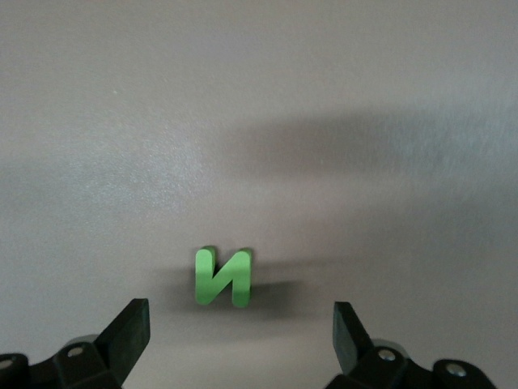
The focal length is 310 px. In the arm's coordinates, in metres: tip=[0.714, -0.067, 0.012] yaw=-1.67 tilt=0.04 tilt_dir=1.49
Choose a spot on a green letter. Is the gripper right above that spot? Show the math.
Green letter: at (236, 271)
Going straight down, the gripper lands at: (243, 309)
Error right in the picture ≈ -0.003 m
Error up in the picture ≈ 0.022 m
Picture right, in the arm's axes = (cos(yaw), sin(yaw)) = (cos(-1.67), sin(-1.67)) = (-0.099, -0.995)
Picture up, in the arm's axes = (-sin(yaw), cos(yaw)) = (0.995, -0.099)
Move = error right · picture right + error up · picture up = -0.003 · (-0.099, -0.995) + 0.022 · (0.995, -0.099) = (0.022, 0.001) m
Target = tip + move = (0.714, -0.067) + (0.022, 0.001) = (0.736, -0.066) m
Distance to move = √(0.022² + 0.001²) = 0.022 m
Lined up (within 0.02 m)? 0.022 ≥ 0.02, so no
